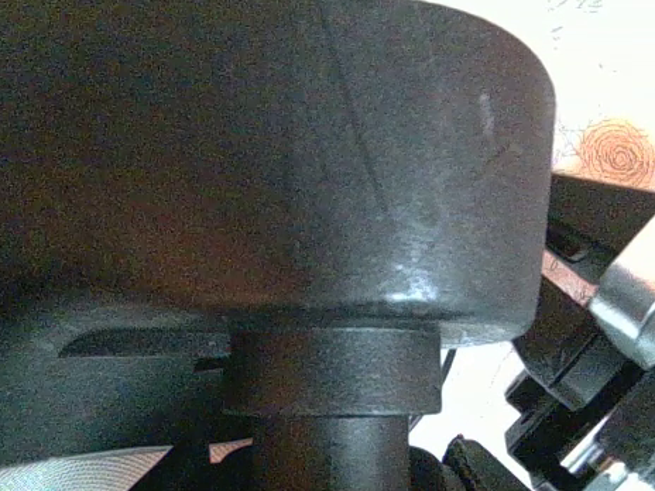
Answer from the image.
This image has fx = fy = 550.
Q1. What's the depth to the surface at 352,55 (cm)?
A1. Roughly 5.7 cm

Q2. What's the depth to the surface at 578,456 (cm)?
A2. Roughly 13.8 cm

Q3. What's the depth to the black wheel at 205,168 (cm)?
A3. Roughly 5.6 cm

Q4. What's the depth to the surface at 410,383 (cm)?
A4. Roughly 6.7 cm

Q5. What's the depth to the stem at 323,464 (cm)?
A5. Roughly 6.6 cm

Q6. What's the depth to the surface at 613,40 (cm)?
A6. Roughly 30.1 cm

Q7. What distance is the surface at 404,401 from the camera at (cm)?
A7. Roughly 6.7 cm

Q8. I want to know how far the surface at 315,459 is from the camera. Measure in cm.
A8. Roughly 6.6 cm

